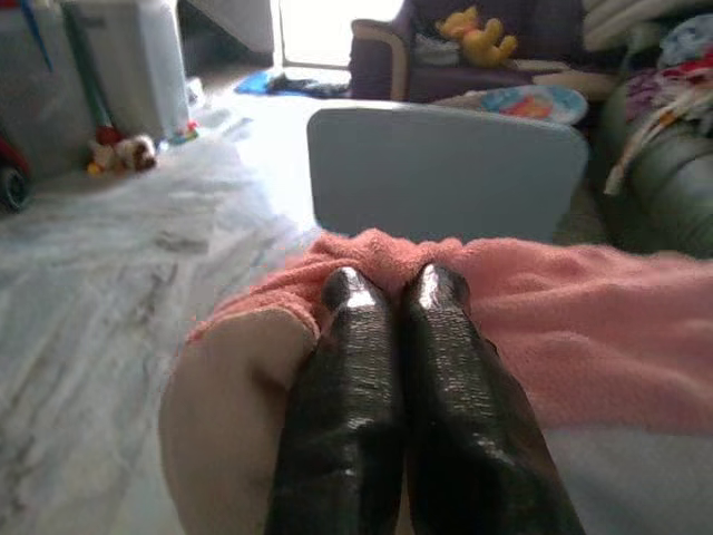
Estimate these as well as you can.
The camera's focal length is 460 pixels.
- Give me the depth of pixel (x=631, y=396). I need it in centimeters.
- 8.9 centimeters
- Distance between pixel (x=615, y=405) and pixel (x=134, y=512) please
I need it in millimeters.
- 962 millimeters
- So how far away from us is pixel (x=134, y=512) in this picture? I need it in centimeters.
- 82.0 centimeters
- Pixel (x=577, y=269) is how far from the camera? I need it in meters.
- 0.119 meters
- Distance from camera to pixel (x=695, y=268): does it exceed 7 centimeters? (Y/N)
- Y
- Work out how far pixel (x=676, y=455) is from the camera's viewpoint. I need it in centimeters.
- 8.3 centimeters
